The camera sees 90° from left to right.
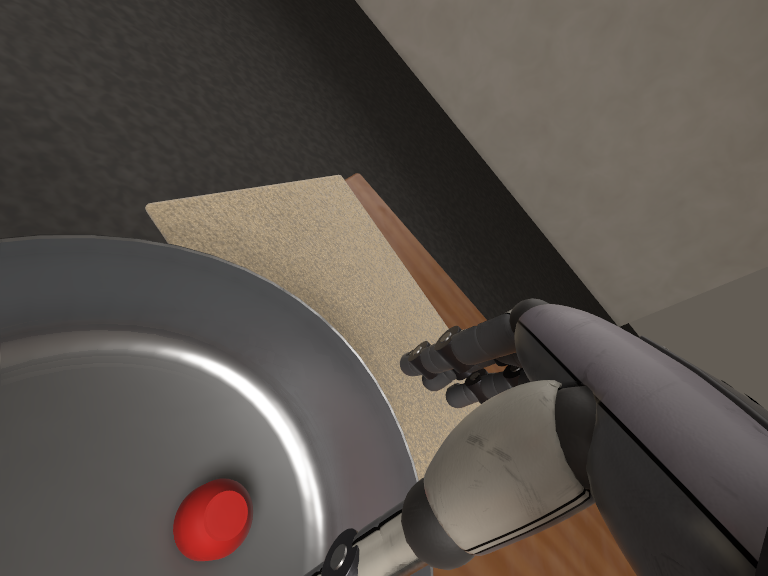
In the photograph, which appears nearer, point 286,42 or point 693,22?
point 286,42

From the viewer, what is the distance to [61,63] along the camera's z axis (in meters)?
1.428

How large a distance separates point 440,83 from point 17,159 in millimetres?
3959

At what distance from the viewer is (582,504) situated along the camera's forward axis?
0.070 meters

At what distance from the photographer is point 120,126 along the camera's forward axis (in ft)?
4.804

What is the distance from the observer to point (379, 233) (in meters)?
0.676

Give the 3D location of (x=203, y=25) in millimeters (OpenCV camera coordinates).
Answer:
(-994, -1446, 2122)

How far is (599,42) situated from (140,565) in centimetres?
462.2

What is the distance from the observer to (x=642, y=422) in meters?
0.060

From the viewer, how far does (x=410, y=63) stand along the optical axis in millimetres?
4231

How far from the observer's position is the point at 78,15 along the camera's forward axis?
1.587 m

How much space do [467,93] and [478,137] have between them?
0.472 metres

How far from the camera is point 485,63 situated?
3.964 meters

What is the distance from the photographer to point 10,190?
1.118m

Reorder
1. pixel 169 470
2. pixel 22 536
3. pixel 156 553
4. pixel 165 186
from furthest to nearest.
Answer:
pixel 165 186 → pixel 169 470 → pixel 156 553 → pixel 22 536

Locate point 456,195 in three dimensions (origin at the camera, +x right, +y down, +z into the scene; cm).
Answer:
(63.2, -80.7, 336.0)

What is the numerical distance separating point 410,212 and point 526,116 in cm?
231.3

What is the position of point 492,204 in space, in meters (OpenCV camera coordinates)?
(1.092, -0.840, 3.877)

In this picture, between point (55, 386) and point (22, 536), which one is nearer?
point (22, 536)

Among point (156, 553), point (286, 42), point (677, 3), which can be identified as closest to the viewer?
point (156, 553)

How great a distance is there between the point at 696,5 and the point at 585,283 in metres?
2.735

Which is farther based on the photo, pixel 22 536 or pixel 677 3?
pixel 677 3

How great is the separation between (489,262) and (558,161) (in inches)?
72.73
